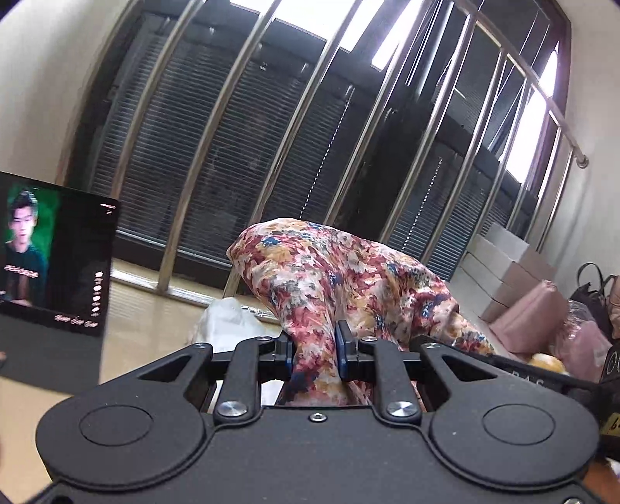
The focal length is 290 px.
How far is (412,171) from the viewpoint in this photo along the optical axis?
1.777 ft

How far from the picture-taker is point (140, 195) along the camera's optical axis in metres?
0.440

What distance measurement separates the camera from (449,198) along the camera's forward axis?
594 millimetres

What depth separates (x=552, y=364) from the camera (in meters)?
0.302

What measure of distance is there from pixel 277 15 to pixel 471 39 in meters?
0.445

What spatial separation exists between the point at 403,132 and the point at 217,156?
37.7 cm

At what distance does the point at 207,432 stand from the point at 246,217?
467 millimetres

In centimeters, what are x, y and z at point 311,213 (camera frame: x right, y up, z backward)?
(-1.2, 8.0, -55.2)

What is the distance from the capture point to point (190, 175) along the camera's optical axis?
0.428 metres

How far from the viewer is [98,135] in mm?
388

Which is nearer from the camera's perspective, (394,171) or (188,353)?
(188,353)

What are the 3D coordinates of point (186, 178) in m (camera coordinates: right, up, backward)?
(-0.215, 0.125, -0.428)

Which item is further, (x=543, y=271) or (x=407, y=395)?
(x=543, y=271)

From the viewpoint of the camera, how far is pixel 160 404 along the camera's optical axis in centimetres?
5.5

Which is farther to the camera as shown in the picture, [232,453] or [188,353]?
[188,353]

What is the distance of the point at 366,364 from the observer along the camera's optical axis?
9.7 cm

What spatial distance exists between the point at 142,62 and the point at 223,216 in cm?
34.7
